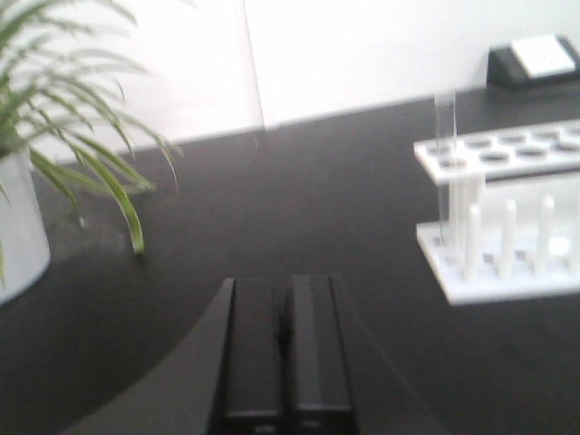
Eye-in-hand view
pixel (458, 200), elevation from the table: 5.7 centimetres
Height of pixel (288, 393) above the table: 18.0 centimetres
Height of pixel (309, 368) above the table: 18.1 centimetres
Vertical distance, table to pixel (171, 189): 0.0 centimetres
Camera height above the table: 24.5 centimetres
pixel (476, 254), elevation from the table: 2.0 centimetres
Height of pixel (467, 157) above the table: 8.8 centimetres
